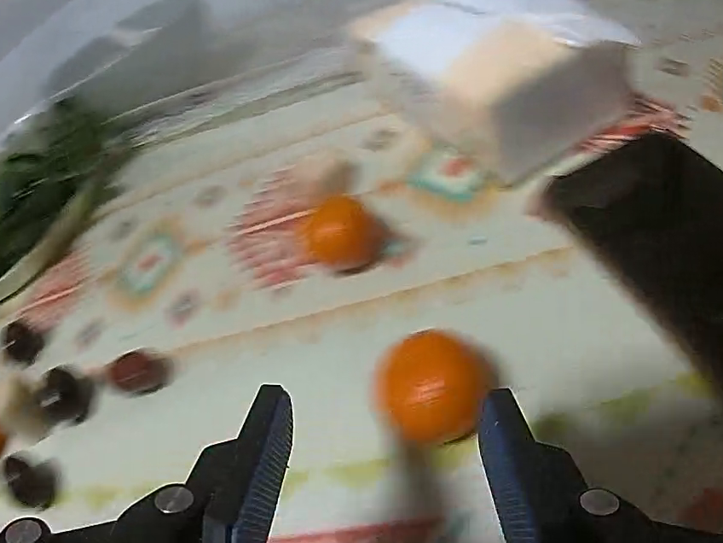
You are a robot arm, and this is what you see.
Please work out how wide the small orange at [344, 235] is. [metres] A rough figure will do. 0.03 metres
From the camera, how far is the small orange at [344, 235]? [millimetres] 220 millimetres
